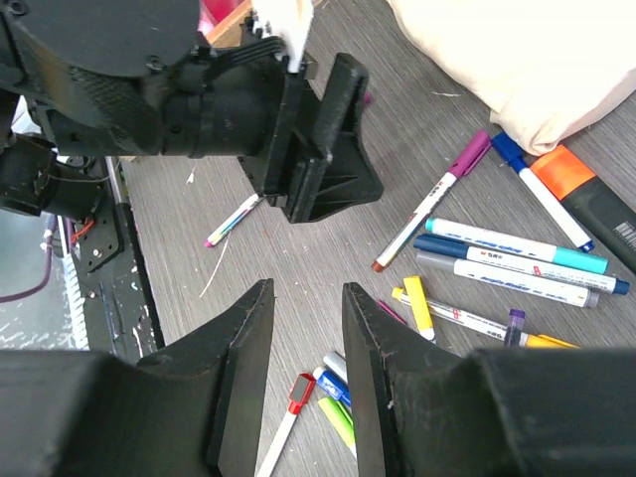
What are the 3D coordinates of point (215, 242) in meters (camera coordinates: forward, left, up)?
(0.416, 0.104, 0.000)

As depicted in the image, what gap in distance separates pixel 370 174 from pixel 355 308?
173 millimetres

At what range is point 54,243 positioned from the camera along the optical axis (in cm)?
55.5

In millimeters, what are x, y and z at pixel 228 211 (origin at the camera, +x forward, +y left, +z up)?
(425, 92, 35)

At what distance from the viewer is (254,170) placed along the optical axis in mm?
241

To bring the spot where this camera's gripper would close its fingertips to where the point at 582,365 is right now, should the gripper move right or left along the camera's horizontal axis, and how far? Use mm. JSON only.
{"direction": "right", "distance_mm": 26}

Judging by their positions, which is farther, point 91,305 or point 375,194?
point 91,305

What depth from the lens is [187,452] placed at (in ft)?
0.19

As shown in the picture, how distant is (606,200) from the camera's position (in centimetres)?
25.6

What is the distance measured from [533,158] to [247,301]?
10.51 inches

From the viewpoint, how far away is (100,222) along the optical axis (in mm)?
508

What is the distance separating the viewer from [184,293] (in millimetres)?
428

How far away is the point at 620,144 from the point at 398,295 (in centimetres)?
18.9

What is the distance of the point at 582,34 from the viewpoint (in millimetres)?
252

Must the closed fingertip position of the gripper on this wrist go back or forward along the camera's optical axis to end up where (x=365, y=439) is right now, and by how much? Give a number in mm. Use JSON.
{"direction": "back", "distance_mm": 67}

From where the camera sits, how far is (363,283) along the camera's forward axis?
33.7 cm

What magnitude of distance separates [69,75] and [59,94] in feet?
0.07

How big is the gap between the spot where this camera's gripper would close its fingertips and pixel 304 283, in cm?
21.4

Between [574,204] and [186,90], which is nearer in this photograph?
[186,90]

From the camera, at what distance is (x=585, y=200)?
26.1cm

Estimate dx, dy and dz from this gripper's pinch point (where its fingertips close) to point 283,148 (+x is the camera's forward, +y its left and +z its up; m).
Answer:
(0.072, 0.014, 0.071)

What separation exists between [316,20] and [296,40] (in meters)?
0.28

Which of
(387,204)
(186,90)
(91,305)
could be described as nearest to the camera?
(186,90)

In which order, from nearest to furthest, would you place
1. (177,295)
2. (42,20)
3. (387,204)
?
(42,20), (387,204), (177,295)

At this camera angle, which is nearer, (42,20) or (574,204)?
(42,20)

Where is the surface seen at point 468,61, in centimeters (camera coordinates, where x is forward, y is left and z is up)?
(29.8, -12.0, 14.0)

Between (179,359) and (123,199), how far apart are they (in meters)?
0.50
